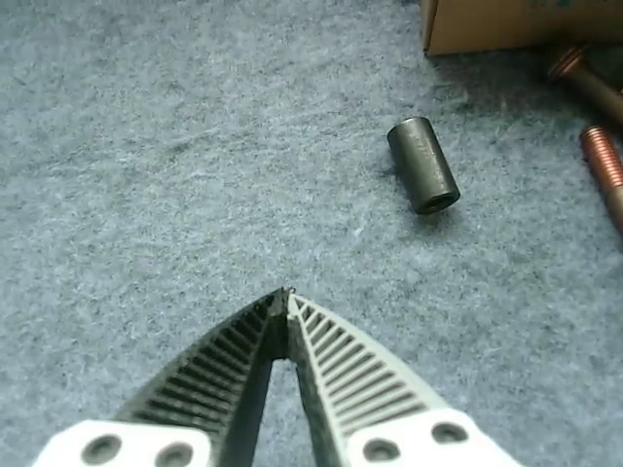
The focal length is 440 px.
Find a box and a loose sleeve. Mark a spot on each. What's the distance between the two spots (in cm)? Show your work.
Box: pixel (506, 25), depth: about 17.3 cm
Loose sleeve: pixel (423, 163), depth: about 16.3 cm
Difference in the image plane: about 6.6 cm
Depth difference = 17.3 - 16.3 = 1.0 cm
Total distance = sqrt(difference in the image plane^2 + depth difference^2) = sqrt(6.6^2 + 1.0^2) = 6.7 cm
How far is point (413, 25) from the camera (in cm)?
20.0
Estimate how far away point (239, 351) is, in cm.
10.3
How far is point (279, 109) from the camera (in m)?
0.196
